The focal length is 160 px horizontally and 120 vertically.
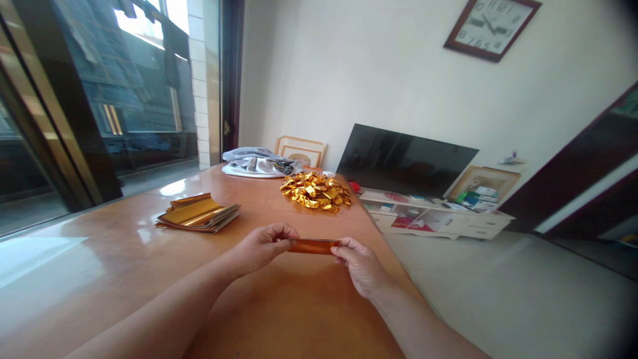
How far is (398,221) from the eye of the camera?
1.852 meters

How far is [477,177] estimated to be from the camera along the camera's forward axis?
1908 millimetres

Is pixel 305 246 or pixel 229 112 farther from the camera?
pixel 229 112

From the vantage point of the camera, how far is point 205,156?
1424mm

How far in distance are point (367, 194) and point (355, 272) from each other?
1380 mm

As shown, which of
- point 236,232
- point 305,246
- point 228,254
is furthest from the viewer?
point 236,232

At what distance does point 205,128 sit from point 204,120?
7.5 cm

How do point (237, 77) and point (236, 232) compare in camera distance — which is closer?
point (236, 232)

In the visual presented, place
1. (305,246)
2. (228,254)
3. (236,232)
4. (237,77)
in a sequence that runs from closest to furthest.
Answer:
(228,254), (305,246), (236,232), (237,77)

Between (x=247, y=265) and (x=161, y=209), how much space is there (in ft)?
1.399

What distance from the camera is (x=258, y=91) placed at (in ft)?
4.681

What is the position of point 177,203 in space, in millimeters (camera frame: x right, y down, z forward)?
(-385, 70, 427)

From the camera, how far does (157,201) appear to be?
19.59 inches

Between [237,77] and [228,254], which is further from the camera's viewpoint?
[237,77]

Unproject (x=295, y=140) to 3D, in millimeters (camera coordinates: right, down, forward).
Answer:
(-250, -578, 1585)

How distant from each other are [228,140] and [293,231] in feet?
4.513

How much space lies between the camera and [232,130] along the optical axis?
1.298 metres

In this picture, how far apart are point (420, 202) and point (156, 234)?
1988 mm

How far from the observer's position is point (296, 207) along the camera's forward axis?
65.7 cm

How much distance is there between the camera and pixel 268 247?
0.258 meters

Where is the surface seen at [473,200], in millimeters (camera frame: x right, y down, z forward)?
(1844, 259, 1923)

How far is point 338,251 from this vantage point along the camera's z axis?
0.304 m

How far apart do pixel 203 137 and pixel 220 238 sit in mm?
1379
